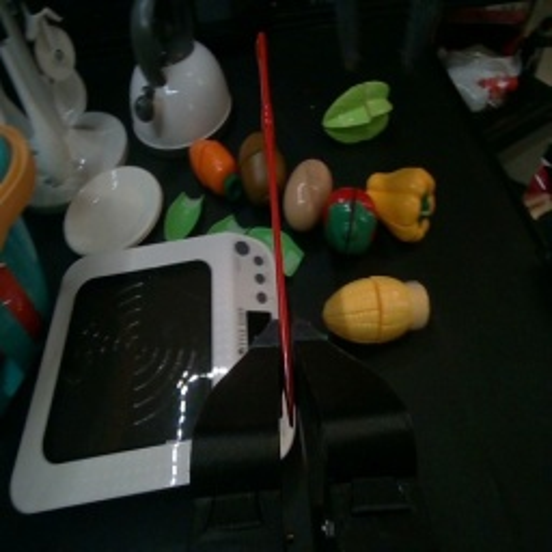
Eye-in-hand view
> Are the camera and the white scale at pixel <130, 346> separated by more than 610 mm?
No.
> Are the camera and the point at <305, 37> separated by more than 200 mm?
Yes.
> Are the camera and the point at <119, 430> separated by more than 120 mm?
Yes.
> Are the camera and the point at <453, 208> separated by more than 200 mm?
Yes.
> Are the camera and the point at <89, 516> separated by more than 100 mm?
Yes.
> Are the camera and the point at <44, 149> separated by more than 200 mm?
Yes.
